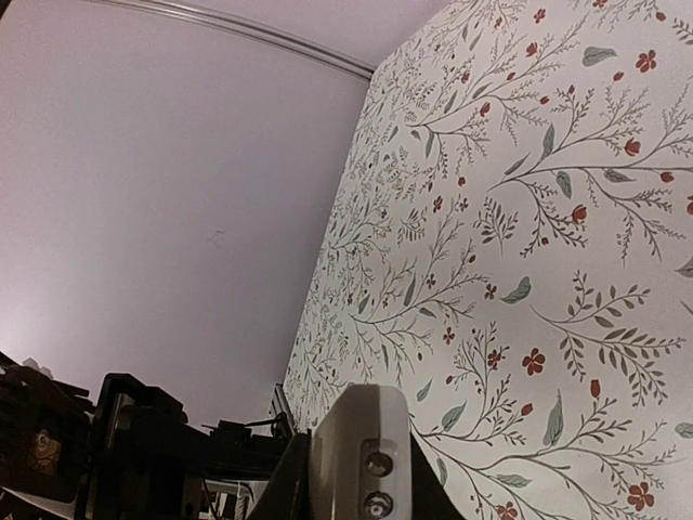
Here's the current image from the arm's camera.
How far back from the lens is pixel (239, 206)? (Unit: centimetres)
72.6 centimetres
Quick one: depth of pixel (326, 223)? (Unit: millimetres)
783 millimetres
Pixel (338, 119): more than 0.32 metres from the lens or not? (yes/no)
yes
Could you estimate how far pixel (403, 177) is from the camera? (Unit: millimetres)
452 millimetres
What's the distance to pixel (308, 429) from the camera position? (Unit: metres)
0.529 metres
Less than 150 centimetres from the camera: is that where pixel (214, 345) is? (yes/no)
yes
